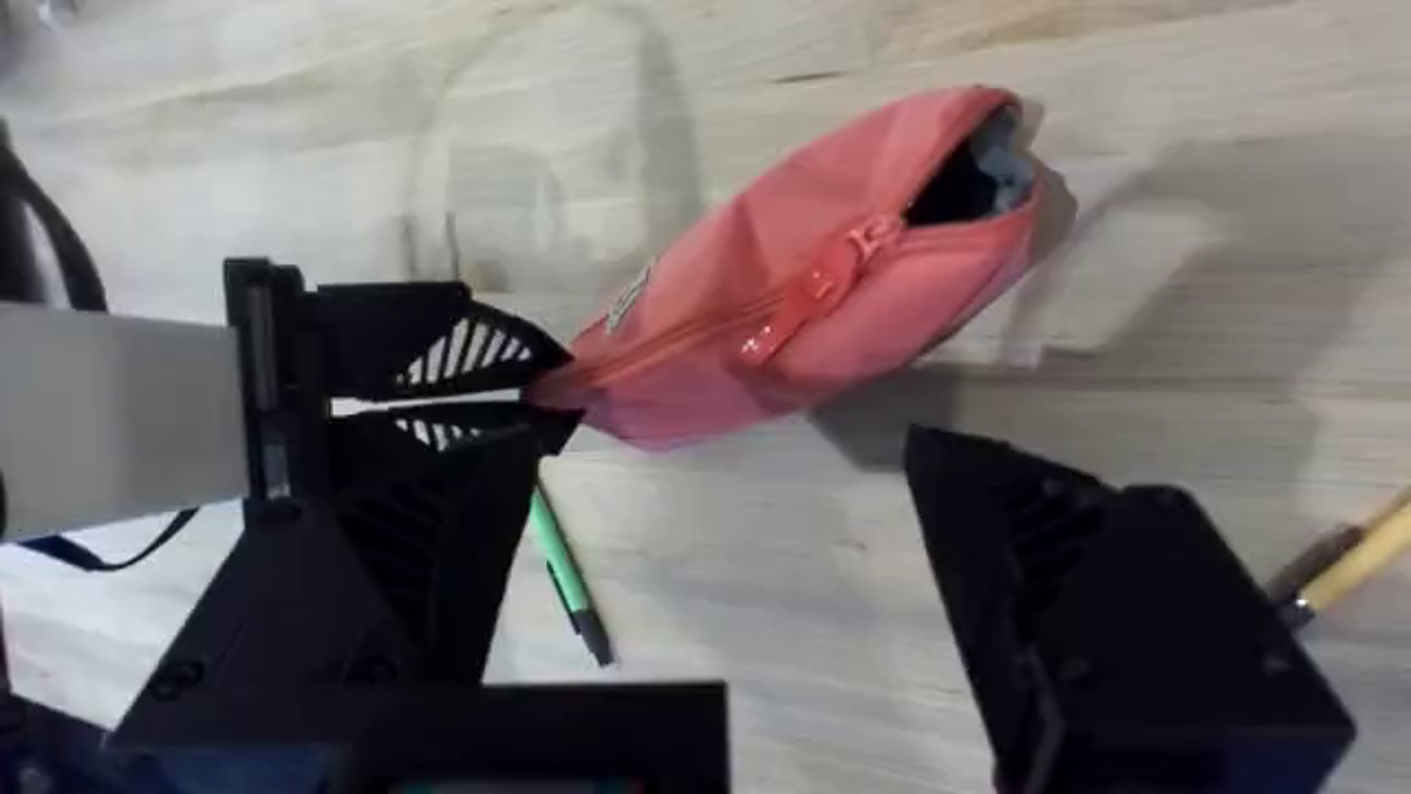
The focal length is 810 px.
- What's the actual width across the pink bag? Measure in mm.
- ~84mm.
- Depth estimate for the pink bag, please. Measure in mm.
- ~279mm.
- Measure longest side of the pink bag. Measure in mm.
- ~192mm.
